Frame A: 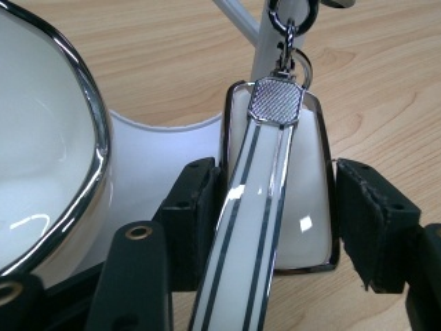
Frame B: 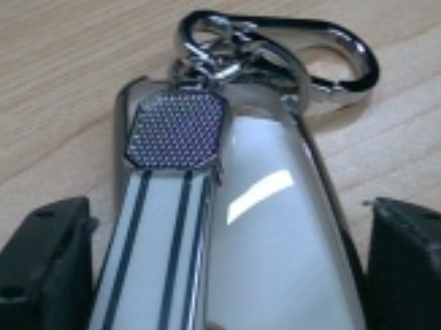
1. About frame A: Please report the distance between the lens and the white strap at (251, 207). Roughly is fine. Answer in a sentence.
The white strap at (251, 207) is at a depth of 8 cm.
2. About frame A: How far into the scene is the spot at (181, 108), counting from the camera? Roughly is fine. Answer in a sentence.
Along the camera's viewing axis, the spot at (181, 108) is 22 cm out.
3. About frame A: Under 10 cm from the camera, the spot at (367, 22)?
nope
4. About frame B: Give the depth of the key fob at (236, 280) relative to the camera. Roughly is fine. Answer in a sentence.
Seen from the camera, the key fob at (236, 280) lies at a depth of 9 cm.
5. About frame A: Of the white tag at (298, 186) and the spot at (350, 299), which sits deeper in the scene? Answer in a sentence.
When the white tag at (298, 186) and the spot at (350, 299) are compared by camera distance, the farther is the spot at (350, 299).
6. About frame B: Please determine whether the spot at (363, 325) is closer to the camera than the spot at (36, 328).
nope
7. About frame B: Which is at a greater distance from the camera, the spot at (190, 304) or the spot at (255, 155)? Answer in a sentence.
Between the spot at (190, 304) and the spot at (255, 155), the more distant from the lens is the spot at (255, 155).
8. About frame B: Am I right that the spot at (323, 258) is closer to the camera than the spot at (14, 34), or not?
yep
